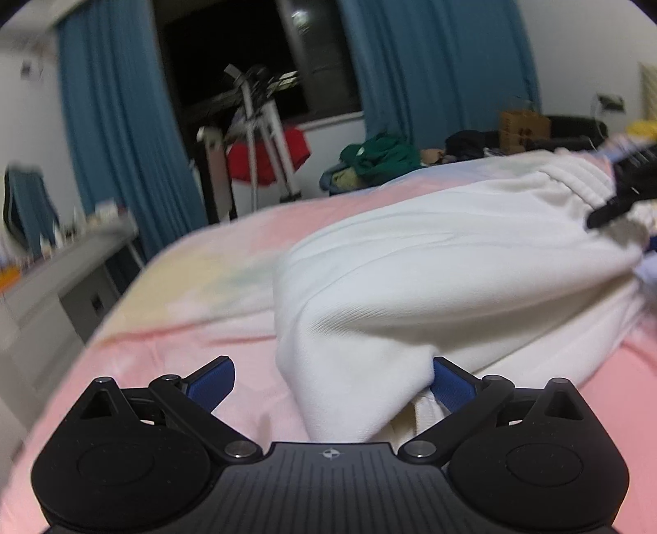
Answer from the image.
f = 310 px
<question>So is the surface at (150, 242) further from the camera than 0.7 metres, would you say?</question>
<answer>Yes</answer>
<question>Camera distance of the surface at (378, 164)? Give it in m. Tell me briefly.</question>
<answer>Maybe 1.4 metres.</answer>
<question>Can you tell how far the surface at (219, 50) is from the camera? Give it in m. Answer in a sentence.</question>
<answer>It's roughly 1.5 metres from the lens.</answer>
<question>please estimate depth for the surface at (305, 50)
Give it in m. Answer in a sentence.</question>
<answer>The depth is 1.5 metres.</answer>
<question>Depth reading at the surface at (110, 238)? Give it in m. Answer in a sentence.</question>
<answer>The surface at (110, 238) sits about 1.4 metres away.</answer>
